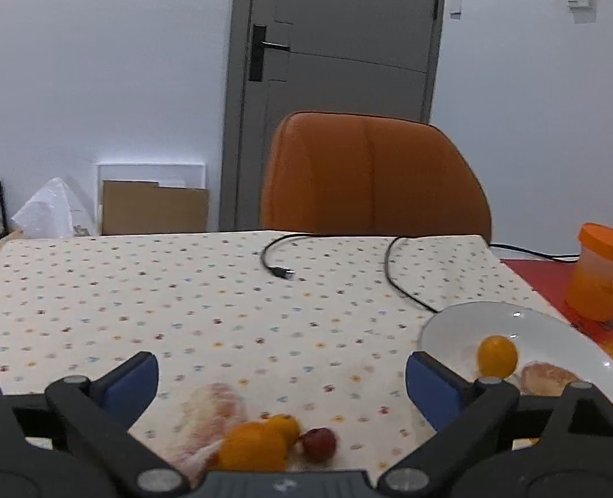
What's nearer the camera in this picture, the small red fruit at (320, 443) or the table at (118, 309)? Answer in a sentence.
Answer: Measured from the camera, the closer of the small red fruit at (320, 443) and the table at (118, 309) is the small red fruit.
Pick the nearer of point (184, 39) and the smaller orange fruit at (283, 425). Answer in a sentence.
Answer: Between point (184, 39) and the smaller orange fruit at (283, 425), the lens is nearest to the smaller orange fruit at (283, 425).
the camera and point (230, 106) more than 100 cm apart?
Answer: Yes
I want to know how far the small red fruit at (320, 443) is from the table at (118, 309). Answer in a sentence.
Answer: The small red fruit at (320, 443) and the table at (118, 309) are 24 cm apart.
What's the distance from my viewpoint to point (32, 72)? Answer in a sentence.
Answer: Along the camera's viewing axis, point (32, 72) is 135 cm out.
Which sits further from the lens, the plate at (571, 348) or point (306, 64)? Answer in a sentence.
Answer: Depth comparison of point (306, 64) and the plate at (571, 348): the farther is point (306, 64).
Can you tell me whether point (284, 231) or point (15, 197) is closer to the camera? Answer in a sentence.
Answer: Of point (284, 231) and point (15, 197), nearest the camera position is point (284, 231).
